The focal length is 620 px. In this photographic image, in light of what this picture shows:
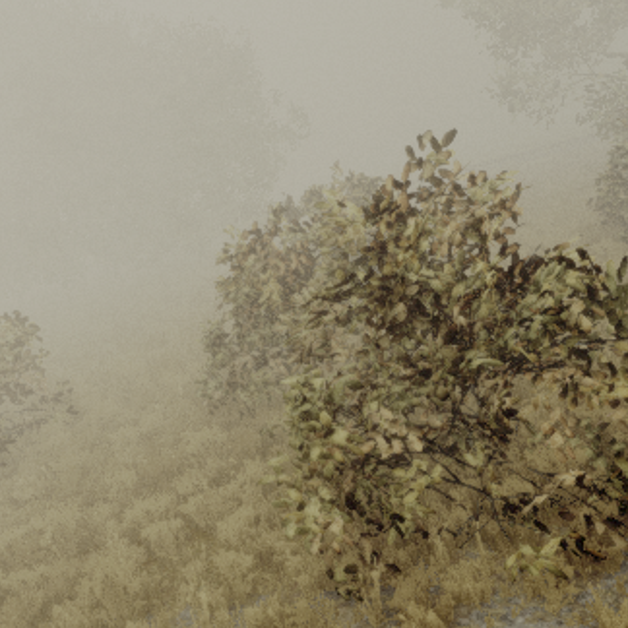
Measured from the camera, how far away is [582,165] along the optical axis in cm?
2901

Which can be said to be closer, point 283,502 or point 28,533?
point 283,502

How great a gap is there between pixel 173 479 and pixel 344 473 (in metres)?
4.13

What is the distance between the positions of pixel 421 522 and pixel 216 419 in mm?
5195

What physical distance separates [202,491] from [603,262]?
9.49m

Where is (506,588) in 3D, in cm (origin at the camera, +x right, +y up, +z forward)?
(160, -227, 523)

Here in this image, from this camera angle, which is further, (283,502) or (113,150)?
(113,150)

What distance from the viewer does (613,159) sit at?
15102 millimetres

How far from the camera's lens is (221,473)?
8987 mm

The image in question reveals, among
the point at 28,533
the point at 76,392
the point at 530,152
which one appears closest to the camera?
the point at 28,533

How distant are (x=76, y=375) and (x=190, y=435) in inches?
281

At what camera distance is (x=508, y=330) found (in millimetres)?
4930

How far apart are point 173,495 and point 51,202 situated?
30.2 meters

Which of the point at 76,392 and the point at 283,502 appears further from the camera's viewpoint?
the point at 76,392

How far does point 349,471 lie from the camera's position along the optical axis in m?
5.31

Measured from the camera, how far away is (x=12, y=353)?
1161 centimetres

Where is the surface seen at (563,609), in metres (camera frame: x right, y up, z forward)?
(1.96, -2.33, 4.97)

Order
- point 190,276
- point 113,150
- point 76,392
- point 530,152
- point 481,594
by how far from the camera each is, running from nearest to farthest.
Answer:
point 481,594 → point 76,392 → point 190,276 → point 113,150 → point 530,152

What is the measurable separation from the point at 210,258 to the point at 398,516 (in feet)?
105

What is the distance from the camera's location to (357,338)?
1200 centimetres

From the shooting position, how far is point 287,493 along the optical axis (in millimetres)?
5296
